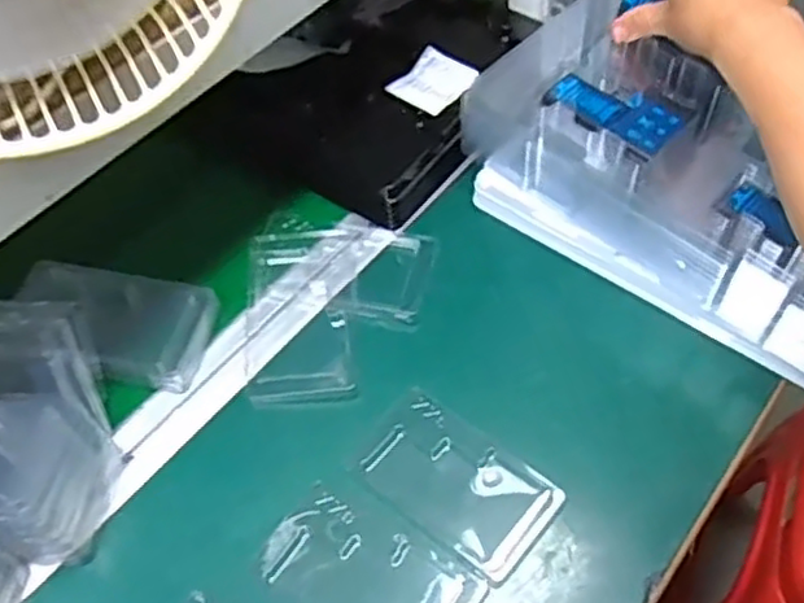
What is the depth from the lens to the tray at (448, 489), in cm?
50.9
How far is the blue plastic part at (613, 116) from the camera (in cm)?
57.4
